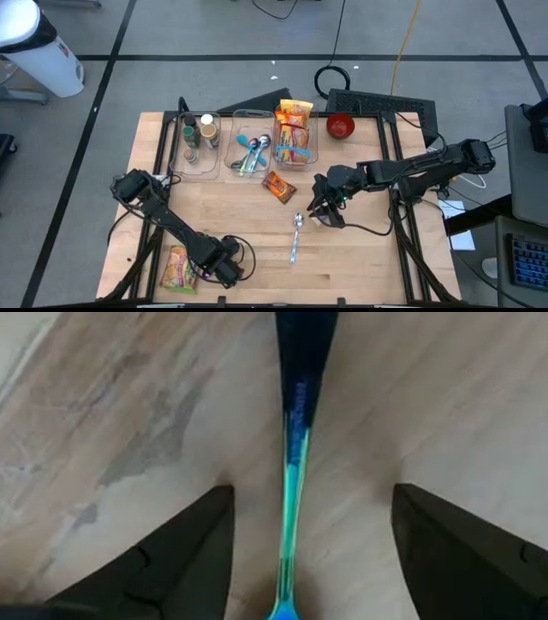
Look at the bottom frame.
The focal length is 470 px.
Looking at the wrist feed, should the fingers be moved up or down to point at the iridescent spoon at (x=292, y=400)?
It has to go up to point at the iridescent spoon at (x=292, y=400).
